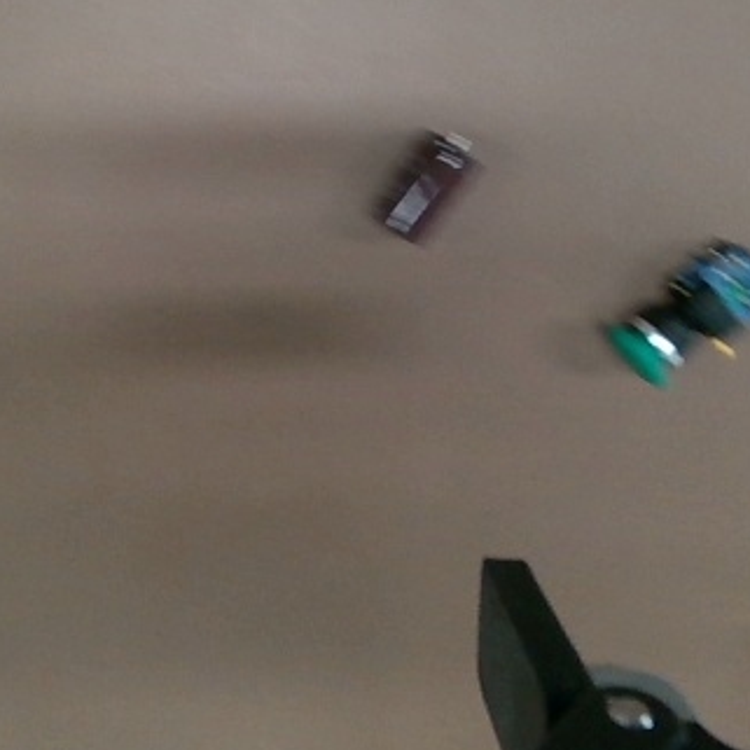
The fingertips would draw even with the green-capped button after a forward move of 29 cm.
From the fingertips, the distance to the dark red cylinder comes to 31 cm.
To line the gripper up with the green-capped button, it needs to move 22 cm right.
